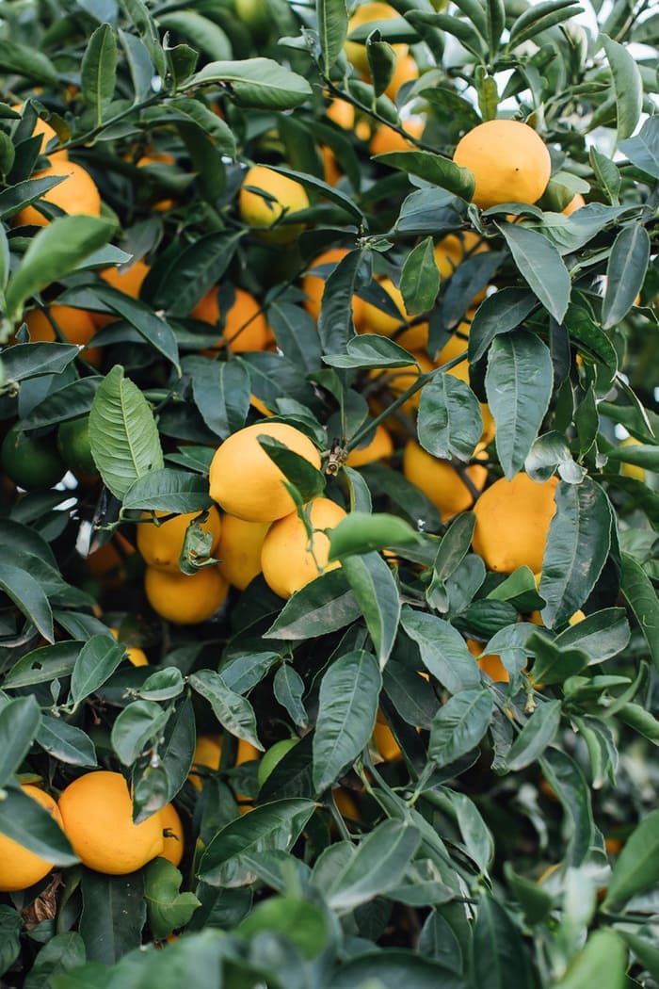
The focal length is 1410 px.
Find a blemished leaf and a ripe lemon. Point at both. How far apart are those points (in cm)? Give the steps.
Blemished leaf: at (517, 394), depth: about 83.4 cm
Ripe lemon: at (256, 472), depth: about 83.9 cm
Difference in the image plane: about 16.2 cm
Depth difference = 83.9 - 83.4 = 0.5 cm
Distance = sqrt(difference in the image plane^2 + depth difference^2) = sqrt(16.2^2 + 0.5^2) = 16.2 cm
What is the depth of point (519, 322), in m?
0.867
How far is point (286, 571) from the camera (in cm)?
85.2
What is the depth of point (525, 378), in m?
0.840
